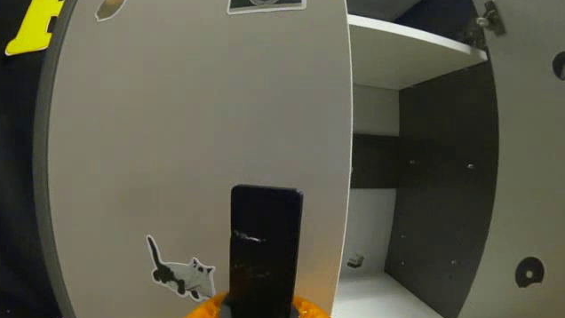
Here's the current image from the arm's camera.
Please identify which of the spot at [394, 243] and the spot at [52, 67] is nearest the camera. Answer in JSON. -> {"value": "spot at [52, 67]"}
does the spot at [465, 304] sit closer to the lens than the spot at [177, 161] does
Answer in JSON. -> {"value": false}
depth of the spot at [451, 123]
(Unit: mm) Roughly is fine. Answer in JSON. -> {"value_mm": 391}
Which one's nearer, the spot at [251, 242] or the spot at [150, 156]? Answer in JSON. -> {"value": "spot at [251, 242]"}
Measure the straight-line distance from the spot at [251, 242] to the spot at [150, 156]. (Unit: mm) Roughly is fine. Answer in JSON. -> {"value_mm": 105}
